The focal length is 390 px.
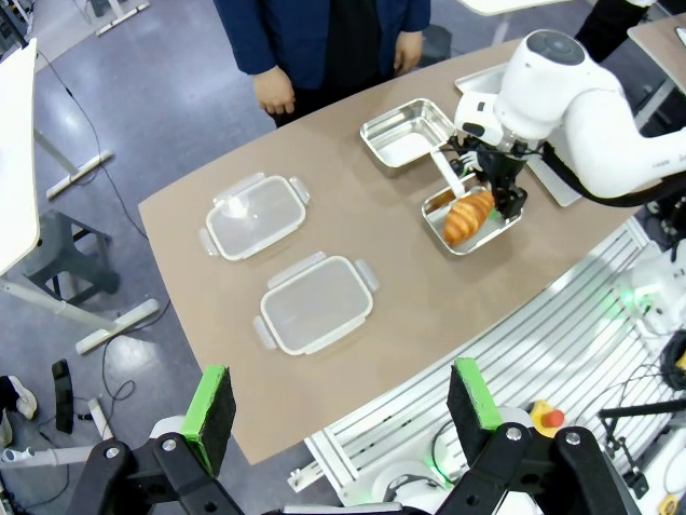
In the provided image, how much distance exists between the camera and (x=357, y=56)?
2.722 feet

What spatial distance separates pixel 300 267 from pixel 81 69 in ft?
9.099

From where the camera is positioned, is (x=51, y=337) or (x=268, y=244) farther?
(x=51, y=337)

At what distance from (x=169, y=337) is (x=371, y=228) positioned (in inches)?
48.11

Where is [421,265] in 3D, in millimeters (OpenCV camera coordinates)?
(148, 14, 730)

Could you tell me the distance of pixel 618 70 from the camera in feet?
7.084

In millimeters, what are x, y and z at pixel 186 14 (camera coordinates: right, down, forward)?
(-1160, -1806, 2354)

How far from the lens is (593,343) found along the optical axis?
79.8 cm

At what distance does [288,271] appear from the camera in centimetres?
73.0

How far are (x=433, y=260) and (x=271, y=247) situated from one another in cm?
31.1

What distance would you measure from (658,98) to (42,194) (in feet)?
11.157

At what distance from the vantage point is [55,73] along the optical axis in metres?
2.109

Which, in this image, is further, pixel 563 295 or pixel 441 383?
pixel 563 295

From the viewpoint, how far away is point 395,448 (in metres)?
0.739

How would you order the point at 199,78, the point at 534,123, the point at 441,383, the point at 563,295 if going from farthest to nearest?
1. the point at 199,78
2. the point at 563,295
3. the point at 441,383
4. the point at 534,123

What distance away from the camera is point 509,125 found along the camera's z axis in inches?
17.66

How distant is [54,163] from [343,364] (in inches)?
92.17

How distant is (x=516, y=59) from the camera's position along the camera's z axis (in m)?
0.386

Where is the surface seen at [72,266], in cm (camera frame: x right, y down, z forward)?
(-112.5, 3.1, 136.3)

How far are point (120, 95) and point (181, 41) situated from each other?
0.562 m

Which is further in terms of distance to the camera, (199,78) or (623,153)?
(199,78)

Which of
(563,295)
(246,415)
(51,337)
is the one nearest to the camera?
(246,415)

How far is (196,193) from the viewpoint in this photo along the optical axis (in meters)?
0.794
